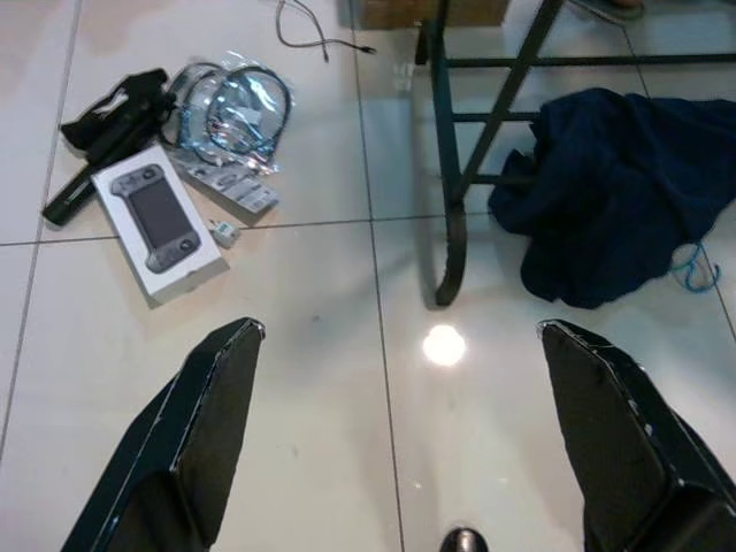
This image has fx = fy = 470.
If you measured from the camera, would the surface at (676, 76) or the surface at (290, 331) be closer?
Checking the surface at (676, 76) against the surface at (290, 331), the one with less depth is the surface at (290, 331).
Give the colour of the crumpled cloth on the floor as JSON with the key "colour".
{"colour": "navy blue"}
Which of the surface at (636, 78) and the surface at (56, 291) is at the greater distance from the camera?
Between the surface at (636, 78) and the surface at (56, 291), the more distant from the lens is the surface at (636, 78).
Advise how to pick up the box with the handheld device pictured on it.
Grip it gently by opposite sides without crushing it.
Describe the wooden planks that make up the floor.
The floor is pale, shiny tiles, not wood.
